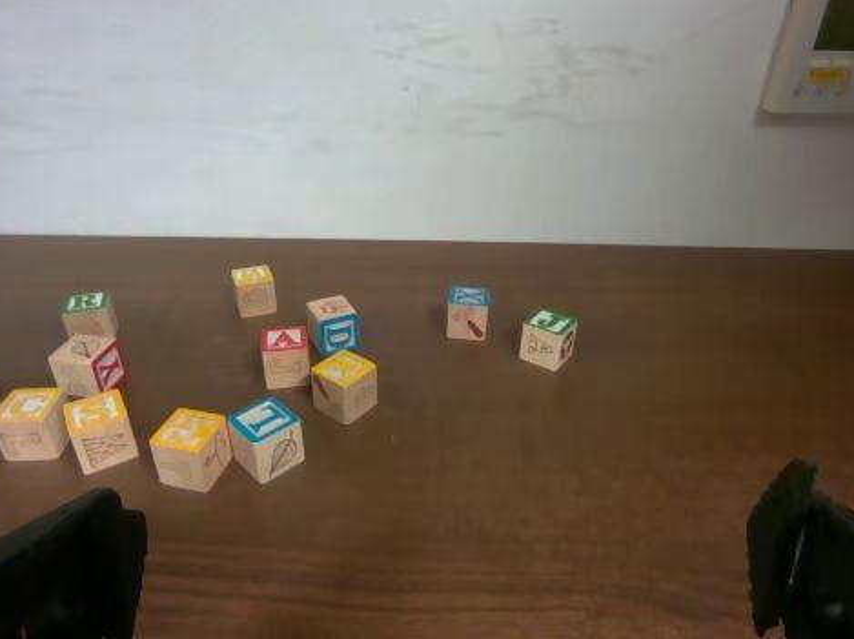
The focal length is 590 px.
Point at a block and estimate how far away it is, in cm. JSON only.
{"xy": [190, 441], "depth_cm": 31.4}
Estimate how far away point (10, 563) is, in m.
0.066
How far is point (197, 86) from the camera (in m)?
0.561
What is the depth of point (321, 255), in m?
0.602
